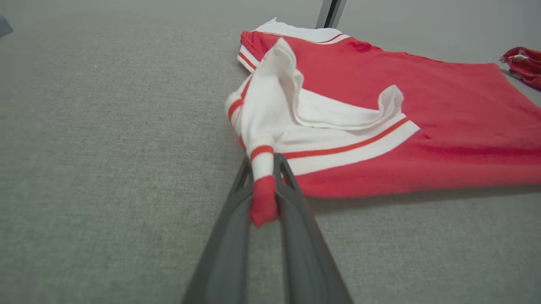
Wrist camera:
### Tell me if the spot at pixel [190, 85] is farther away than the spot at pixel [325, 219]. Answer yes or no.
yes

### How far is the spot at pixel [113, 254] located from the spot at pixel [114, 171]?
about 5.4 cm

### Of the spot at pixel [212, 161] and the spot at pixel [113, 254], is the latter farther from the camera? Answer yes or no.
no

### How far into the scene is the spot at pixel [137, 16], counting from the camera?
about 30.5 cm

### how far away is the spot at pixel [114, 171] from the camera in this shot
about 12.8 cm

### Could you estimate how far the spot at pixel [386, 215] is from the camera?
about 14.4 cm

